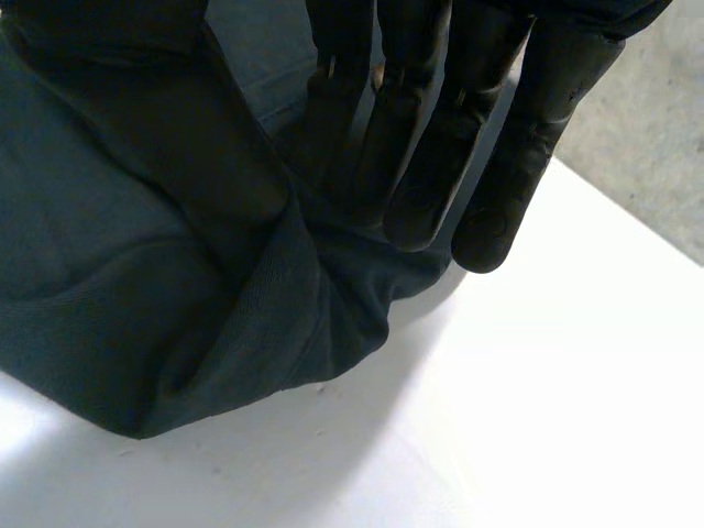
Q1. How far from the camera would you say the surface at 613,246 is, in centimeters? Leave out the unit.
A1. 41.1

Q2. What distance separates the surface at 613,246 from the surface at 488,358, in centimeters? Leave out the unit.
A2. 28.1

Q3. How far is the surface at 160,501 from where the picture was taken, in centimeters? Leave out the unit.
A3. 11.1

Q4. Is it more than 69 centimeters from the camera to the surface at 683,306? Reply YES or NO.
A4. NO.

